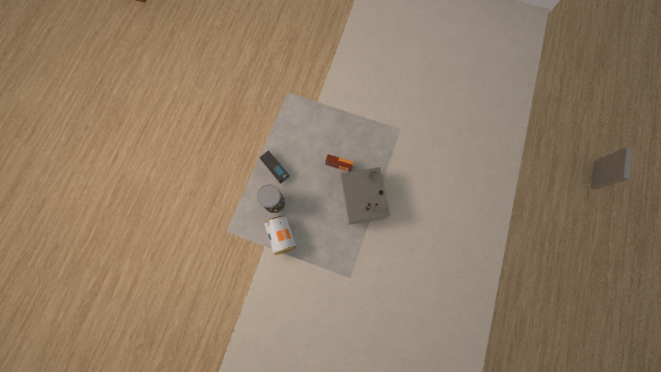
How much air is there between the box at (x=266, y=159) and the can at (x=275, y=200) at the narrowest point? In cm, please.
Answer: 3.2 cm.
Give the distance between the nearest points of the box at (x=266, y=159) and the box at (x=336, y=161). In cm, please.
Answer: 13.2 cm.
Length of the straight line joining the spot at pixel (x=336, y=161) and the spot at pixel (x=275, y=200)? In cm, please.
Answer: 25.4 cm.
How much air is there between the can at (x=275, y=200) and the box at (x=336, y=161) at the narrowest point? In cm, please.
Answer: 18.3 cm.
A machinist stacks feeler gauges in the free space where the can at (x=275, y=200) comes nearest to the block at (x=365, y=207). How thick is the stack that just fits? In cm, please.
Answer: 19.9 cm.
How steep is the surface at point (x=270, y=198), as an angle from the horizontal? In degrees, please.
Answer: 1°.
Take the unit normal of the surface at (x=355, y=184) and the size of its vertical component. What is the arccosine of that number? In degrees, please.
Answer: 0°.
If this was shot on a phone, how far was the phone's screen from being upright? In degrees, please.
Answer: 75°.
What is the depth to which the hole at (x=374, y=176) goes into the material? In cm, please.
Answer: 1.1 cm.
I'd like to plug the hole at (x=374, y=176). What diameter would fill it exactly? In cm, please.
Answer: 3.7 cm.
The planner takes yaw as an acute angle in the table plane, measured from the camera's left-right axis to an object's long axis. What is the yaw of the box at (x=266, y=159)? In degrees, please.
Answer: 50°.
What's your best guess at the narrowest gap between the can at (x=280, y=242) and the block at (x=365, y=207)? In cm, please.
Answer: 18.6 cm.
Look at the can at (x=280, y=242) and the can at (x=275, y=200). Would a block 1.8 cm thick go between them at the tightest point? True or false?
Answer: True.
